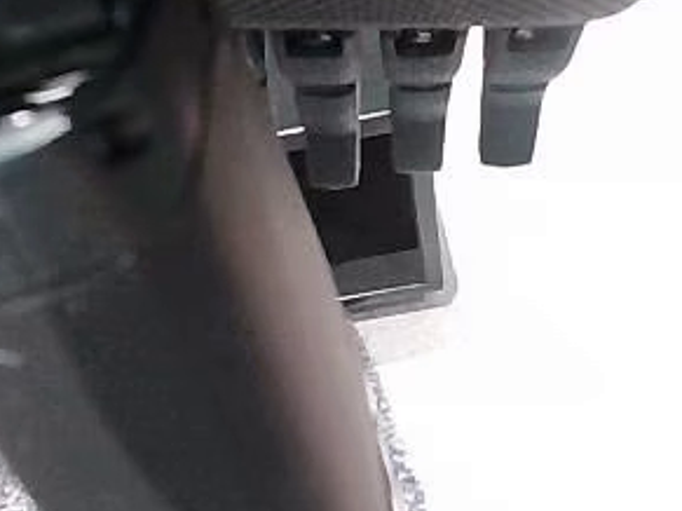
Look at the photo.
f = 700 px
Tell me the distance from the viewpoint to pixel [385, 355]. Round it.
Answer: Around 0.51 meters.
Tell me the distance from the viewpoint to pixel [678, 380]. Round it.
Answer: Around 0.46 meters.
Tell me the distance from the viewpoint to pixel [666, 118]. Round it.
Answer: Around 0.59 meters.
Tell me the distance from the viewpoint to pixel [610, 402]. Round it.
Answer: Around 0.46 meters.
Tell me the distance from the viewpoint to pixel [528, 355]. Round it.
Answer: Around 0.49 meters.
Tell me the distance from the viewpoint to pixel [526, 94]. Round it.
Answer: Around 0.13 meters.
